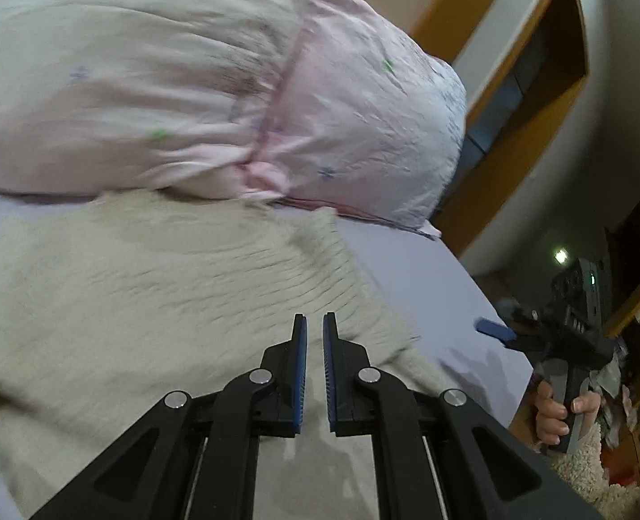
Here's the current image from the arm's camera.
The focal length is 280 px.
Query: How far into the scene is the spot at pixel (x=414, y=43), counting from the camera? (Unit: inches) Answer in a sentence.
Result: From where the picture was taken, the spot at pixel (x=414, y=43) is about 13.5 in away.
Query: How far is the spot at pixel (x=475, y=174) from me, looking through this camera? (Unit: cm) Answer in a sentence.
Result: Measured from the camera, the spot at pixel (x=475, y=174) is 157.2 cm away.
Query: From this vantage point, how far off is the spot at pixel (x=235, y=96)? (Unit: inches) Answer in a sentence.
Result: The estimated depth of the spot at pixel (x=235, y=96) from the camera is 10.1 in.
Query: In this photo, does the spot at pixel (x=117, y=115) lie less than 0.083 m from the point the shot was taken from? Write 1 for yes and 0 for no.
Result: 0
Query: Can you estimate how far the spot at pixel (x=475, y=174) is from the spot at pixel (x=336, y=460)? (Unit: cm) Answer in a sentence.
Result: The distance separating the spot at pixel (x=336, y=460) and the spot at pixel (x=475, y=174) is roughly 187.9 cm.
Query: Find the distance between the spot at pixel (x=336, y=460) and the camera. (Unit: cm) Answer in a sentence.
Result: Looking through the camera, the spot at pixel (x=336, y=460) is about 16.7 cm away.
